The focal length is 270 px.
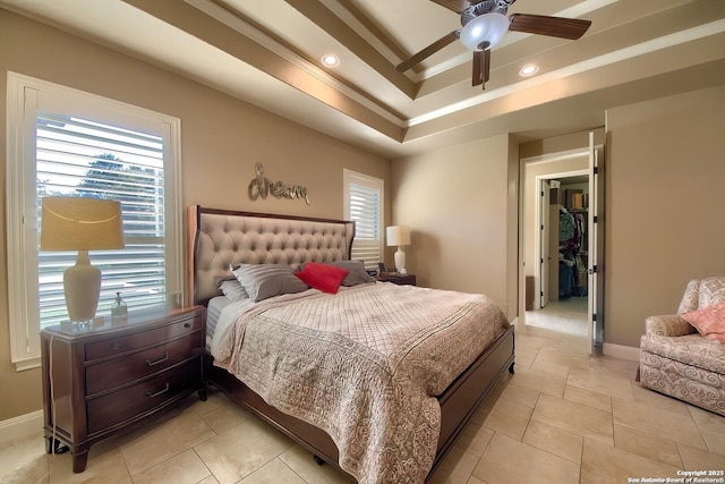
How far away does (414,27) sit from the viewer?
8.37ft

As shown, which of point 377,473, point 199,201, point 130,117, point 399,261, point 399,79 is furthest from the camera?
point 399,261

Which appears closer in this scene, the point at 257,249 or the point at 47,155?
the point at 47,155

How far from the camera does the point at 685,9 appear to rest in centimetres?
207

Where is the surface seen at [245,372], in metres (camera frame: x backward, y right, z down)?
(-1.78, -0.77, 0.86)

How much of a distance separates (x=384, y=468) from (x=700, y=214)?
3.72 metres

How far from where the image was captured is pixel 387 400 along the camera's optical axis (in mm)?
1136

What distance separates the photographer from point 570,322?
13.8 feet

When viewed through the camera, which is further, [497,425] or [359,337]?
[497,425]

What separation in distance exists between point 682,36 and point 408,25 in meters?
2.22

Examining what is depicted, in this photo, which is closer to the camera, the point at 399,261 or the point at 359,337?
the point at 359,337

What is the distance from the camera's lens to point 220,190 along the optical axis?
2709 millimetres

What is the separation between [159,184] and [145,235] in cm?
45

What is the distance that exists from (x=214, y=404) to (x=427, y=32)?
3.81 meters

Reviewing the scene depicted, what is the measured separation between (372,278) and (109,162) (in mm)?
2654

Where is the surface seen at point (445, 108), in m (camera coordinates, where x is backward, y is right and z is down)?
(-3.49, 1.08, -1.73)

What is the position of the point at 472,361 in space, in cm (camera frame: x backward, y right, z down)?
(-184, 76, 81)

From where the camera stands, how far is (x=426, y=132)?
3764 mm

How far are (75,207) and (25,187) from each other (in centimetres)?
64

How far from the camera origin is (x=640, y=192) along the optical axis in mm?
2881

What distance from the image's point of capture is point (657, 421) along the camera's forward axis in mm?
1888

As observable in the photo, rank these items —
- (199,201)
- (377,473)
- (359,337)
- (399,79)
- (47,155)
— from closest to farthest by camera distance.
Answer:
(377,473)
(359,337)
(47,155)
(199,201)
(399,79)

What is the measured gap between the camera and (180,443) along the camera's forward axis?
170 cm
